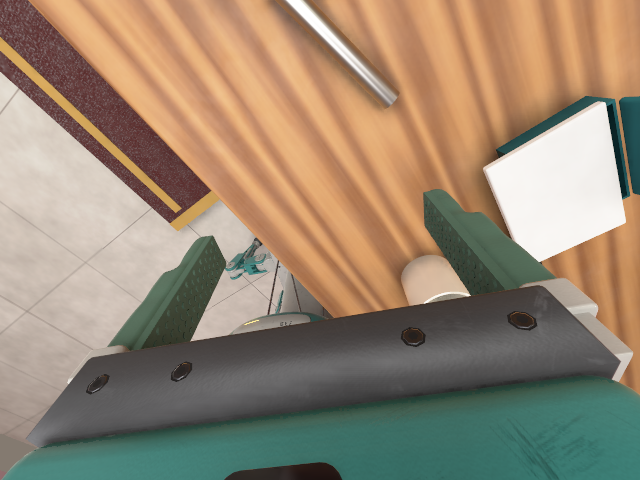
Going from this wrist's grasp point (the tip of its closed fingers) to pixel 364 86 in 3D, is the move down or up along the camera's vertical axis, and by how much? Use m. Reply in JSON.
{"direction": "up", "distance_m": 0.170}

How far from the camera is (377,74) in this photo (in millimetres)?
316

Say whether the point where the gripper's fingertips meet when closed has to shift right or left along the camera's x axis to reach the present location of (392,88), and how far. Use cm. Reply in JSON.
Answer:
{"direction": "right", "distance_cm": 8.4}

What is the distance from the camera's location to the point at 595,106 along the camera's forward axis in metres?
0.308

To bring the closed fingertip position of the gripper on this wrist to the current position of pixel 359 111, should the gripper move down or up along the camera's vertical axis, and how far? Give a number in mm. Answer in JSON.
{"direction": "up", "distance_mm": 155}

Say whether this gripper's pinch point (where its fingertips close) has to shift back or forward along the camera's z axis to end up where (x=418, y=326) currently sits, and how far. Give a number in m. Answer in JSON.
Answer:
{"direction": "back", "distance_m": 0.094}

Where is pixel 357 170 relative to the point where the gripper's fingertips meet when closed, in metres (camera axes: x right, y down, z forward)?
(0.053, -0.091, 0.241)

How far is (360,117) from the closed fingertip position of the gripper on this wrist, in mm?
260

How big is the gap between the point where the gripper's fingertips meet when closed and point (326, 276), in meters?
0.344

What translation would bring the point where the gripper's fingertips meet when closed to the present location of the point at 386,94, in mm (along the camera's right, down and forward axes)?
(77, -160, 172)

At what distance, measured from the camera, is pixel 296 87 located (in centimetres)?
34.1

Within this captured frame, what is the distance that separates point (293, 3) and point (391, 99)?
138 millimetres

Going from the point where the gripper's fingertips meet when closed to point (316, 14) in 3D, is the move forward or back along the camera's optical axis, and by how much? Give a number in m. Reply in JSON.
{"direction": "forward", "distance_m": 0.135}

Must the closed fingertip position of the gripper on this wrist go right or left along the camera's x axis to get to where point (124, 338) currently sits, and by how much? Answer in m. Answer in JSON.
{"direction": "left", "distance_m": 0.065}

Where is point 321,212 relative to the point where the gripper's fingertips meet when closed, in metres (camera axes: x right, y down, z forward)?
(0.003, -0.036, 0.274)

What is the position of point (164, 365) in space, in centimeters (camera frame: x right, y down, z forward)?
(-3.6, 2.9, 6.5)

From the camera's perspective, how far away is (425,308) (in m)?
0.063

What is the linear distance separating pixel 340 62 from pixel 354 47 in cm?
2.0

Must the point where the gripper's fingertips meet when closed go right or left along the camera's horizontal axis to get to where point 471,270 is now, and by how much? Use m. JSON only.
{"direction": "right", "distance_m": 0.054}
